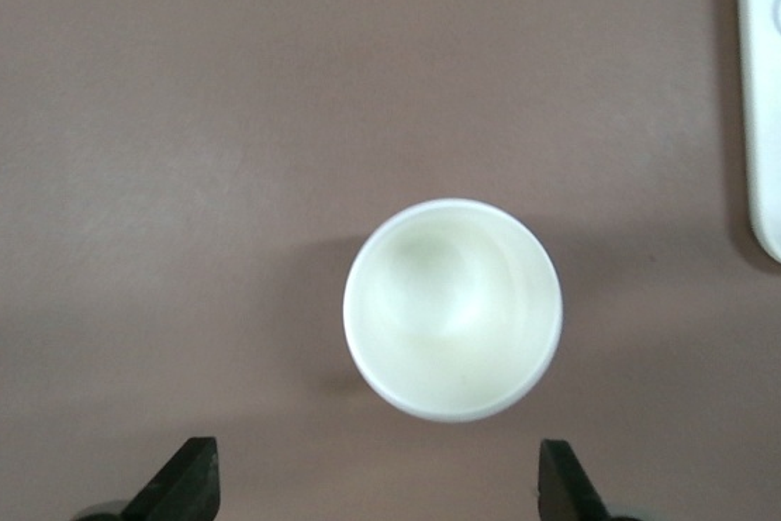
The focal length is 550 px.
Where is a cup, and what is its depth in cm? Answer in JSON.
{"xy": [453, 297], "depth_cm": 27.2}
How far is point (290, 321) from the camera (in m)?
0.269
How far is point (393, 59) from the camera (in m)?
0.265
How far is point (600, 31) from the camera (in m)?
0.271
